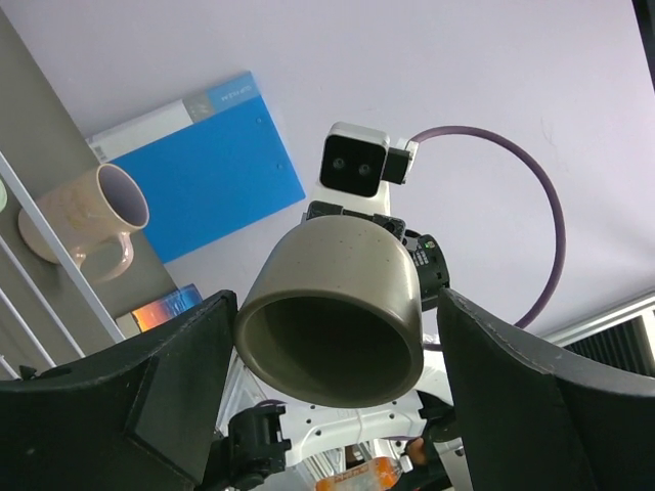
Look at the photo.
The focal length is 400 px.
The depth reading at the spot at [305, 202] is 75 cm.
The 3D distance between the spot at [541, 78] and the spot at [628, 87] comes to 16 cm.
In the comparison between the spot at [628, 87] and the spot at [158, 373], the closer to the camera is the spot at [158, 373].
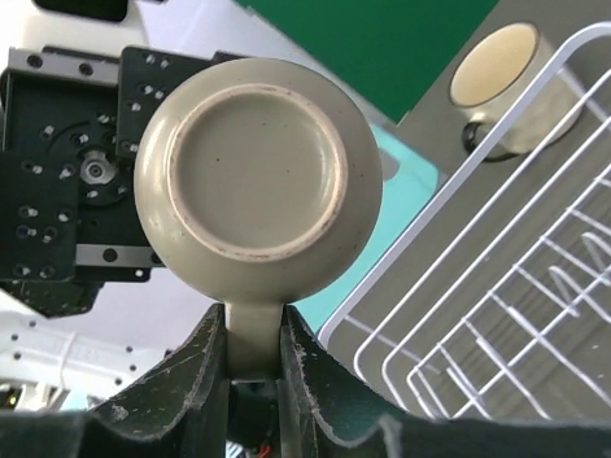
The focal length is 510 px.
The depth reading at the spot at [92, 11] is 22 cm.
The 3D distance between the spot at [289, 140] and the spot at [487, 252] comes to 35 cm.
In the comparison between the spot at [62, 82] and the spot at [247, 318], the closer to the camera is the spot at [247, 318].
